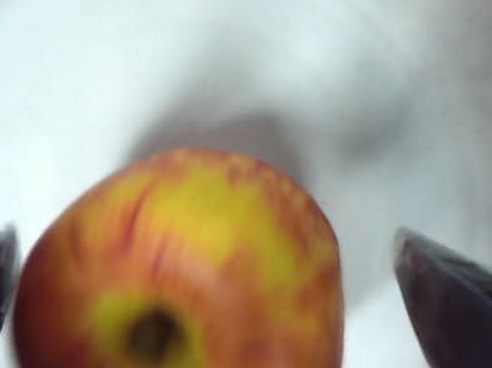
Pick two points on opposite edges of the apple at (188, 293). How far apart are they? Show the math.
Actual size: about 6.1 cm
Edges: (18, 293), (341, 293)
Apparent size = 341 - 18 = 323 px
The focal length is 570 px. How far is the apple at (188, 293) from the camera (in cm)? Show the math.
Distance = focal length * actual size / apparent size = 570 * 6.1 / 323 = 10.8 cm
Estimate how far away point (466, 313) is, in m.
0.105
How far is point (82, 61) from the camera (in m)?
0.161
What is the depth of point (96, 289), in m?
0.102
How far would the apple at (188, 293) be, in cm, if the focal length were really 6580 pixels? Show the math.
Distance = focal length * actual size / apparent size = 6580 * 6.1 / 323 = 124.3 cm
